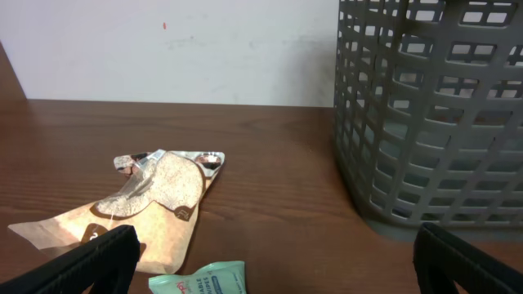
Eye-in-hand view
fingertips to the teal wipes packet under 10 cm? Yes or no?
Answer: No.
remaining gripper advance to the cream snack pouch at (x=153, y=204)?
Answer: 17.8 cm.
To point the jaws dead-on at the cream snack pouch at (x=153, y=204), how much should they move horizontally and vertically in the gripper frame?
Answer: 12.9 cm to the left, 12.4 cm down.
